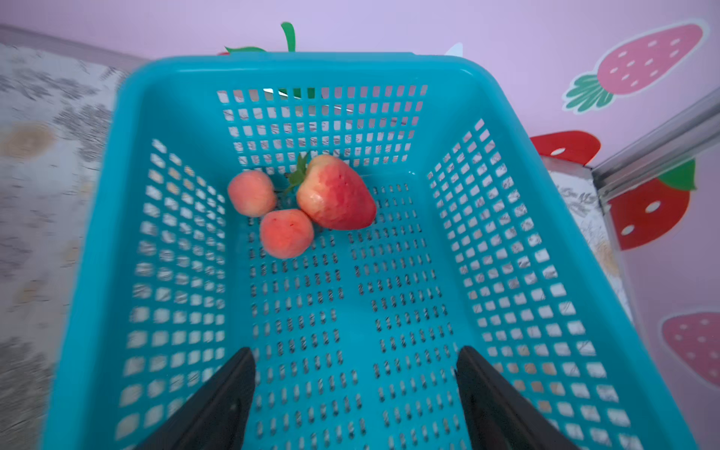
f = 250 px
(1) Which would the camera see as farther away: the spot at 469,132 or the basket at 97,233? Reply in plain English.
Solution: Seen from the camera, of the spot at 469,132 and the basket at 97,233 the further one is the spot at 469,132.
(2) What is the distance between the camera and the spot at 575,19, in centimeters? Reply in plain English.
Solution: The range from the camera to the spot at 575,19 is 22.2 cm.
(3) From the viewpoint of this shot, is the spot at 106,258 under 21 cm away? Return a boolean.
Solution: true
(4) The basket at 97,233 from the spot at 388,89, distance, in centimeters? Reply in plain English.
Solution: The Euclidean distance from the basket at 97,233 to the spot at 388,89 measures 20.2 cm.
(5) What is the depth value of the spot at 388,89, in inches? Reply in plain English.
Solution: From the lens, the spot at 388,89 is about 8.1 in away.
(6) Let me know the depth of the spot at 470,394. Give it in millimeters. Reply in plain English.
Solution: The spot at 470,394 sits 85 mm from the camera.
